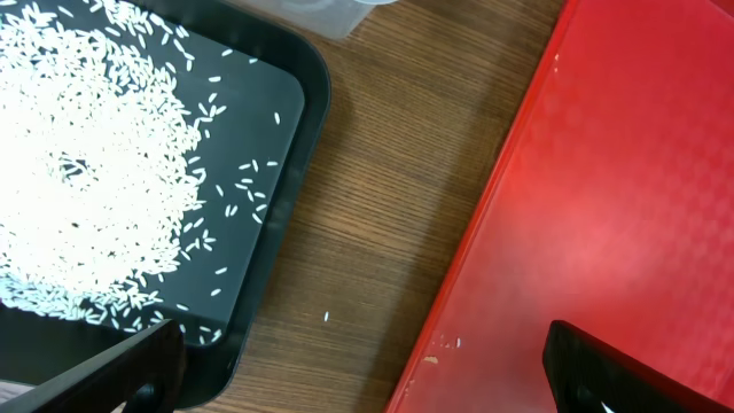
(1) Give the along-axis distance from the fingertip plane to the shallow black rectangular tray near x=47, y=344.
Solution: 0.066 m in the pointing direction.
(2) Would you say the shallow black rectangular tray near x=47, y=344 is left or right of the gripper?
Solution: Left, as far as I can tell.
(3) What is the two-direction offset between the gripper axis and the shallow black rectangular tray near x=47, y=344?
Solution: Go 0.162 m to the left and 0.072 m down.
